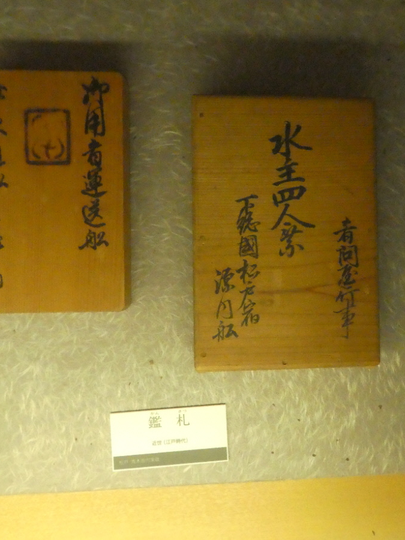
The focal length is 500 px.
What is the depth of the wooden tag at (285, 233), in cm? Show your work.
Edge pixels: (285, 97), (285, 368)
Actual span ≈ 23.2 cm
Span in pixels = 368 - 97 = 271 px
Depth = focal length · actual span / span in pixels = 500 · 23.2 / 271 = 42.8 cm
